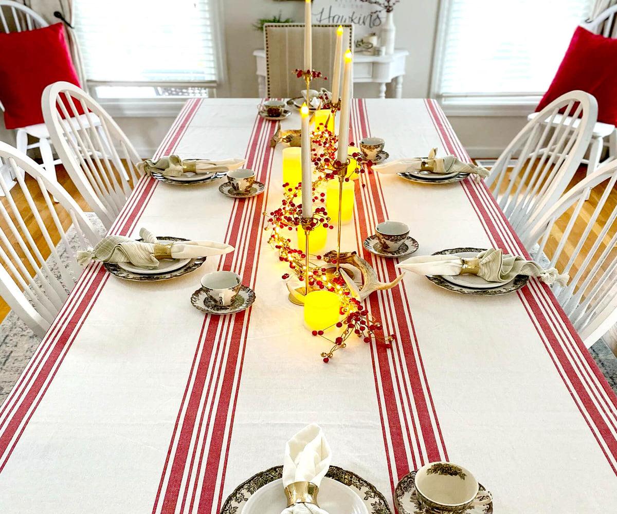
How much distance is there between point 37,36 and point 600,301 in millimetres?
3100

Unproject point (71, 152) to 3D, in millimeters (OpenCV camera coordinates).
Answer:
(-693, -306, 1672)

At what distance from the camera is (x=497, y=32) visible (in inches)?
137

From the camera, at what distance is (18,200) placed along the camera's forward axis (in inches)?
131

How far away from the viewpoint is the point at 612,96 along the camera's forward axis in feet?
9.96

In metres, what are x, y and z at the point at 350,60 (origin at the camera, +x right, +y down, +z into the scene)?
(0.07, -0.34, 0.99)

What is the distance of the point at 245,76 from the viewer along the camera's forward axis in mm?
3568

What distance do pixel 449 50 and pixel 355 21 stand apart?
61 centimetres

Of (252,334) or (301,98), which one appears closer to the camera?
(252,334)

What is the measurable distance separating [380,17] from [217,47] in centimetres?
99

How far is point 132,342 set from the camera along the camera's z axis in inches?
40.6

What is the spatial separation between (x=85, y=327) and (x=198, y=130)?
1.15m

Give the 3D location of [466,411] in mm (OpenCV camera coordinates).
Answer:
(243, 239, 882)

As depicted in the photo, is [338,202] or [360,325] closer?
[360,325]

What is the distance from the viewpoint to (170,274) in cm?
120

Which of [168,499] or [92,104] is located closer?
[168,499]

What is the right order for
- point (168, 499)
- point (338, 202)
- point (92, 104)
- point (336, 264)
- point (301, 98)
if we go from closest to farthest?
point (168, 499) < point (336, 264) < point (338, 202) < point (92, 104) < point (301, 98)

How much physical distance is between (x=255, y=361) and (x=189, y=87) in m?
3.02

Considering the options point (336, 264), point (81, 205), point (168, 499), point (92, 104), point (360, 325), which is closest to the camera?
point (168, 499)

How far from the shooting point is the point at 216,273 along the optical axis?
114cm

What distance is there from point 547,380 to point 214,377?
550mm

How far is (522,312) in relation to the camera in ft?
3.61

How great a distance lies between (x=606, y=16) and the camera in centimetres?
320
